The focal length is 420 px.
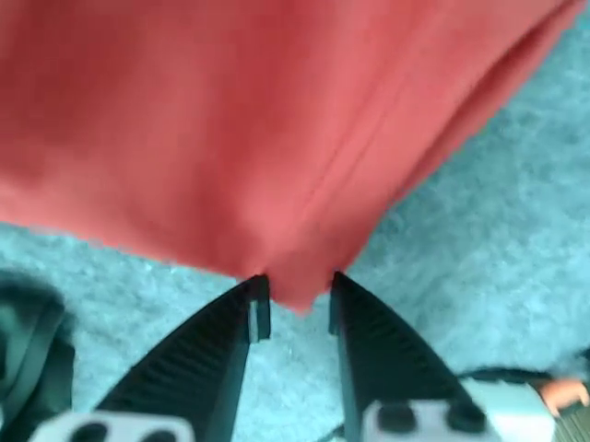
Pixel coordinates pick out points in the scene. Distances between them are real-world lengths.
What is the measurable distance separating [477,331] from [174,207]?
12.2 cm

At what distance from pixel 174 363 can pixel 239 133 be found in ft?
0.187

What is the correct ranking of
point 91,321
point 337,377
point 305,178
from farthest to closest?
point 337,377 → point 91,321 → point 305,178

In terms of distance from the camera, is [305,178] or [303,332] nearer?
[305,178]

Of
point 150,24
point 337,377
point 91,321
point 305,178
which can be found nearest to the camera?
point 150,24

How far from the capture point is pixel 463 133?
11.1cm

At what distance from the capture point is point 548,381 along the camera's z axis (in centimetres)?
18.2

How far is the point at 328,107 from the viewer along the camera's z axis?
0.342 ft

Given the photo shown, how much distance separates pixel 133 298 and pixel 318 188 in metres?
0.070

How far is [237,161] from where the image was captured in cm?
11.0

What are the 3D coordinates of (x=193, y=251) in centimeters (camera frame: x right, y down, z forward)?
(-3.0, 0.9, 12.3)

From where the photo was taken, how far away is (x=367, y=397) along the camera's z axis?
0.082 meters

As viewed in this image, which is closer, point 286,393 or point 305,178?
point 305,178

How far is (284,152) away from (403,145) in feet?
0.103

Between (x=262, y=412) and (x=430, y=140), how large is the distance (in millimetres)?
127

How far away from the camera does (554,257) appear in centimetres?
14.3

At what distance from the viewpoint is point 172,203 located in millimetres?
114

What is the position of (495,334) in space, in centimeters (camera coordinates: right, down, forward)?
(7.9, 4.4, 16.3)

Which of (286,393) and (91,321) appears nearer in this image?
(91,321)

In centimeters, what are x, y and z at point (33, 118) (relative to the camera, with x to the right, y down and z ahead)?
(-6.1, -2.4, 9.8)

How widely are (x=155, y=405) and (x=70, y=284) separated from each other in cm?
6.4

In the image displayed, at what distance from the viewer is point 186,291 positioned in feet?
0.437

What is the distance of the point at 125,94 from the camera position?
0.098 metres
